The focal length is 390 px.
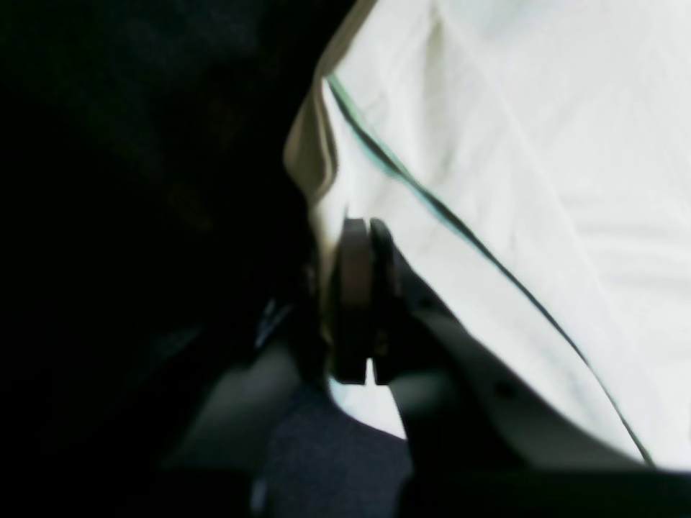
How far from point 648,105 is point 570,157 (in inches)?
3.62

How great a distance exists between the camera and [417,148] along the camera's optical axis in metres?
0.150

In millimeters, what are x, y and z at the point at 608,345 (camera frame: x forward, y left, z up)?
(242, -163, -54)

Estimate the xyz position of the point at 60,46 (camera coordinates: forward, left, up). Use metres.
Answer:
(0.093, 0.069, 0.051)

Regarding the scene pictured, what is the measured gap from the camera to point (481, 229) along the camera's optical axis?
6.63 inches

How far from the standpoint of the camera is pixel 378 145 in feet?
0.466

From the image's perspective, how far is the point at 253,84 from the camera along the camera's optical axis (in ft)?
0.388

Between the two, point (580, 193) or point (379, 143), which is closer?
point (379, 143)

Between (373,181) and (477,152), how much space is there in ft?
0.171

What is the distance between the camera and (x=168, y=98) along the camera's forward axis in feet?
0.350

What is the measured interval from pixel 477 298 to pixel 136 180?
139 millimetres

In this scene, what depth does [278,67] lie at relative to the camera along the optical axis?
12.2 centimetres

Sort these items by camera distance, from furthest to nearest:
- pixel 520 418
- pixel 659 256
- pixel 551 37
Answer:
pixel 659 256 → pixel 551 37 → pixel 520 418

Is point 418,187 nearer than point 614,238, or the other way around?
point 418,187

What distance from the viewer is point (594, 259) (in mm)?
232

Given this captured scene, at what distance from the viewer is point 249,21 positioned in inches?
4.60

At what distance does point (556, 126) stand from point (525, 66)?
0.125 ft

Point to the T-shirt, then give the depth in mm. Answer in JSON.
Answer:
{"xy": [557, 179], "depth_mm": 210}
